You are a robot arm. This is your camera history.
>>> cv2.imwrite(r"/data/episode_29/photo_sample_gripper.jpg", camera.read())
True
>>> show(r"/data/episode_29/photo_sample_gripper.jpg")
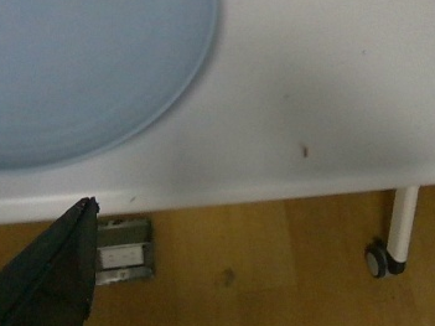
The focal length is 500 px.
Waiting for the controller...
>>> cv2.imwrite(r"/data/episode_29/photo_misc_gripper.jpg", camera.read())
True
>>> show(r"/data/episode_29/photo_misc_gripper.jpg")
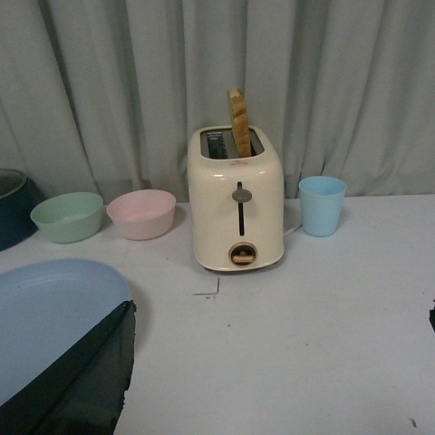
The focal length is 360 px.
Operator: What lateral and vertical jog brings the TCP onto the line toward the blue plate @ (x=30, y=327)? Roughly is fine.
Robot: left: 26 cm, down: 26 cm
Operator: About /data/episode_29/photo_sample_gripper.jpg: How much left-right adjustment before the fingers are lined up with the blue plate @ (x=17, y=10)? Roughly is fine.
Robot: left: 15 cm
